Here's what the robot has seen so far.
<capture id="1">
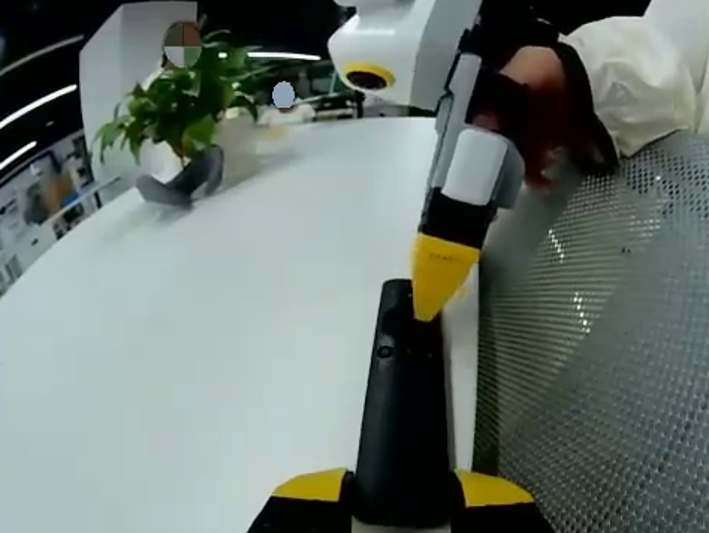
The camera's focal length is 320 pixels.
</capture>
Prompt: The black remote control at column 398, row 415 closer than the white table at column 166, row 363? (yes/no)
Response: Yes

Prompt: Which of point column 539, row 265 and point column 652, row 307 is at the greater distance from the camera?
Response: Point column 539, row 265

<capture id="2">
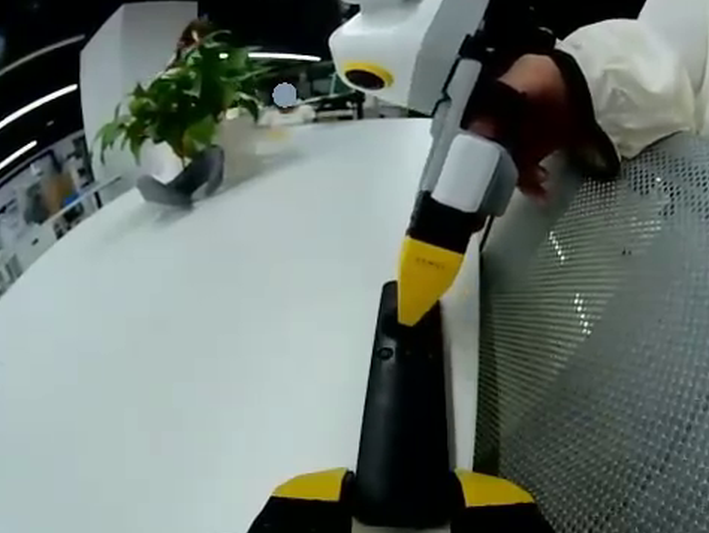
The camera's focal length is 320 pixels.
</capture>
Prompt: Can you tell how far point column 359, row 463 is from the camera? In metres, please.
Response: ~0.106 metres

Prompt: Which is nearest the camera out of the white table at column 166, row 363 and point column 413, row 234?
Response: Point column 413, row 234

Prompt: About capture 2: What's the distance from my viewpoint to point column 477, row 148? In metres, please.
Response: ~0.110 metres

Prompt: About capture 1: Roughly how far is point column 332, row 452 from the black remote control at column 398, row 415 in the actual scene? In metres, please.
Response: ~0.036 metres

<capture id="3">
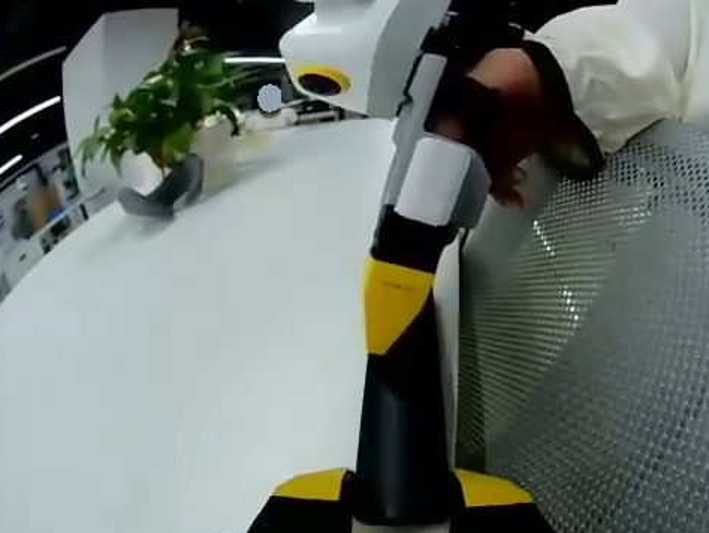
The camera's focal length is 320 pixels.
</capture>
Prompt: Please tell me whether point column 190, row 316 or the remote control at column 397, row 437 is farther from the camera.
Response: Point column 190, row 316

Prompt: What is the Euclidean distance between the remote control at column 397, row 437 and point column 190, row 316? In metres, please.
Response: ~0.195 metres

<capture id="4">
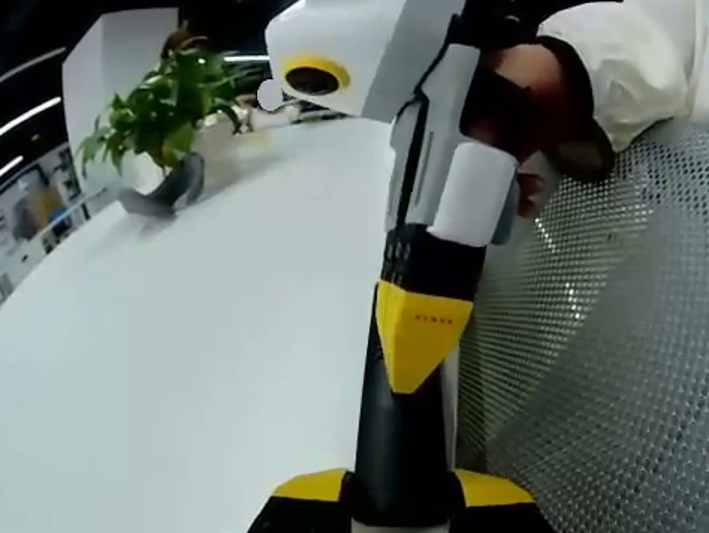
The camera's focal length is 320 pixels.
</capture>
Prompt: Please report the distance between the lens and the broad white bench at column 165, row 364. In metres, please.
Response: ~0.187 metres

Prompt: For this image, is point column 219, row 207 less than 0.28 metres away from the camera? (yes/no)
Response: No

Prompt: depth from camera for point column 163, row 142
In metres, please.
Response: ~0.485 metres

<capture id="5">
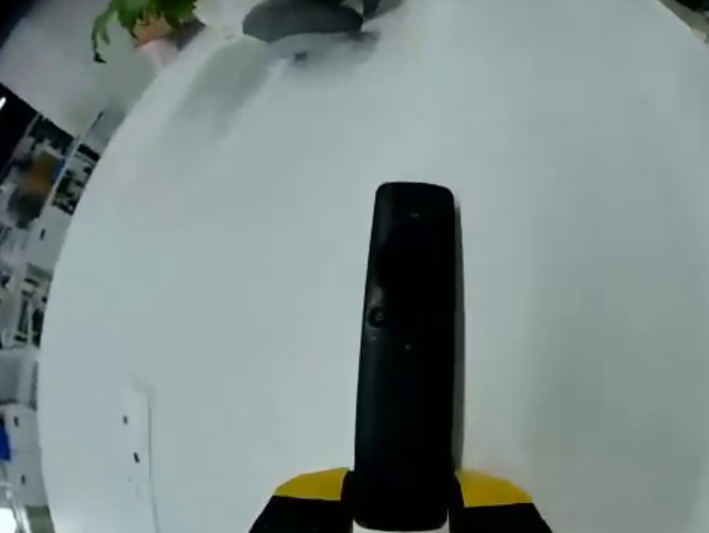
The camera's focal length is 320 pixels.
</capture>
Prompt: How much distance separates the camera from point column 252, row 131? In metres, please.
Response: ~0.250 metres

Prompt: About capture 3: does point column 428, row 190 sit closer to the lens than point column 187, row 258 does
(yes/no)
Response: Yes

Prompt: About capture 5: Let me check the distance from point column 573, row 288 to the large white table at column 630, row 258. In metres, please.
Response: ~0.037 metres

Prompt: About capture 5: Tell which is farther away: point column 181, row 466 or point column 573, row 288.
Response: Point column 181, row 466

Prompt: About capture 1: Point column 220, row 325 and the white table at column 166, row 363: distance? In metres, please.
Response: ~0.049 metres

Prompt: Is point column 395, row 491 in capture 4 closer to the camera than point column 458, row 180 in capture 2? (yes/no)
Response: Yes

